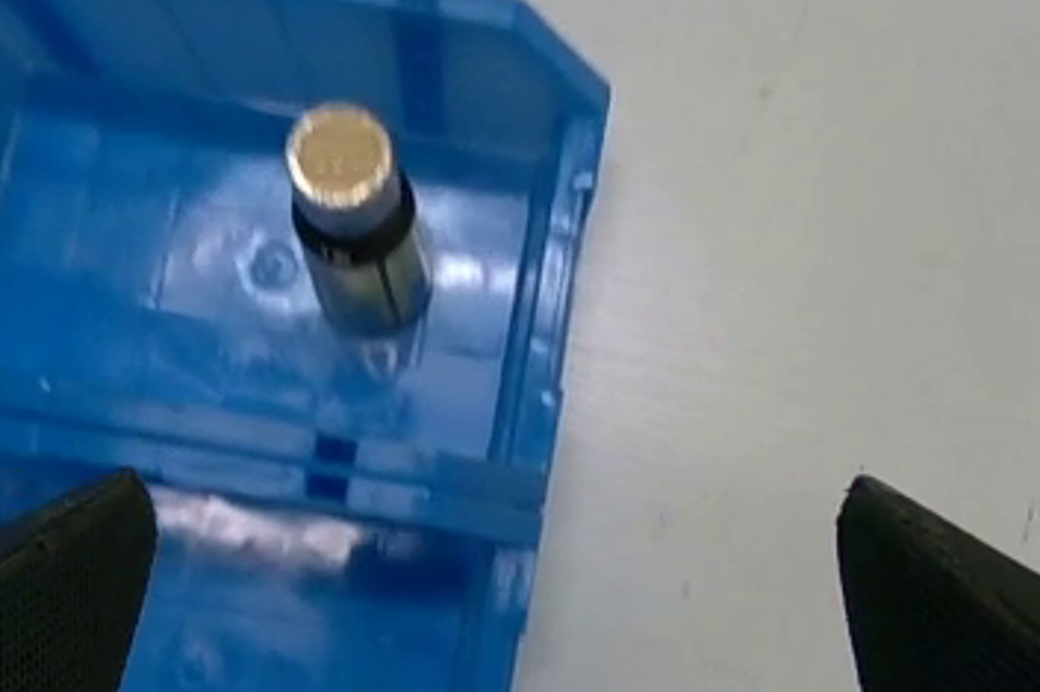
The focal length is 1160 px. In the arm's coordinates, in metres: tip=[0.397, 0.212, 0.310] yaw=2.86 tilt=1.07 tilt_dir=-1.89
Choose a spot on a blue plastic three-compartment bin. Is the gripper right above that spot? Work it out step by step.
Blue plastic three-compartment bin: at (98, 254)
Spot straight below the gripper: (479, 548)
Gap right in the image: about -0.147 m
Gap up in the image: about 0.113 m
Image right, in the arm's axes = (cos(yaw), sin(yaw)) = (cos(2.86), sin(2.86)) = (-0.961, 0.278)
Image up, in the arm's axes = (-sin(yaw), cos(yaw)) = (-0.278, -0.961)
Move = gap right * image right + gap up * image up = -0.147 * (-0.961, 0.278) + 0.113 * (-0.278, -0.961) = (0.110, -0.149) m
Target = tip + move = (0.397, 0.212) + (0.110, -0.149) = (0.507, 0.063) m
Length of the move = sqrt(0.110^2 + (-0.149)^2) = 0.185 m
Lined up (within 0.02 m)? 0.185 >= 0.02, so no
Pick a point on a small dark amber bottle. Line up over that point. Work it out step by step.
Small dark amber bottle: at (349, 210)
Spot straight below the gripper: (479, 548)
Gap right in the image: about -0.036 m
Gap up in the image: about 0.085 m
Image right, in the arm's axes = (cos(yaw), sin(yaw)) = (cos(2.86), sin(2.86)) = (-0.961, 0.278)
Image up, in the arm's axes = (-sin(yaw), cos(yaw)) = (-0.278, -0.961)
Move = gap right * image right + gap up * image up = -0.036 * (-0.961, 0.278) + 0.085 * (-0.278, -0.961) = (0.011, -0.092) m
Target = tip + move = (0.397, 0.212) + (0.011, -0.092) = (0.408, 0.120) m
Length of the move = sqrt(0.011^2 + (-0.092)^2) = 0.093 m
Lined up to begin with (within 0.02 m)? 0.093 >= 0.02, so no
